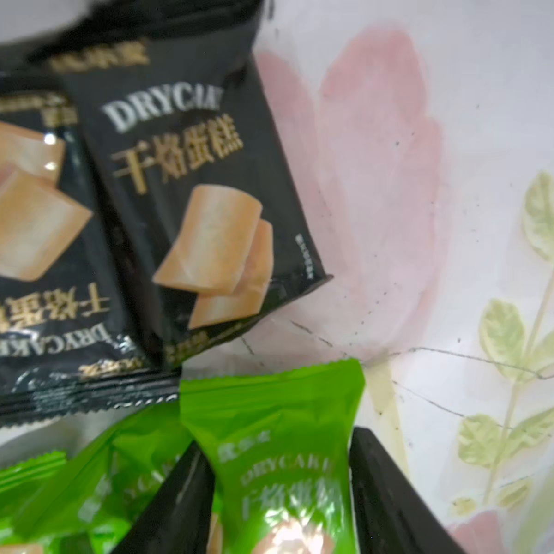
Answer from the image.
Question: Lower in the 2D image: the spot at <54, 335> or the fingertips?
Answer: The fingertips

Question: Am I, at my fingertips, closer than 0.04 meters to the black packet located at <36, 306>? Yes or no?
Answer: No

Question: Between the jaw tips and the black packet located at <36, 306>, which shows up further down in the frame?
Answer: The jaw tips

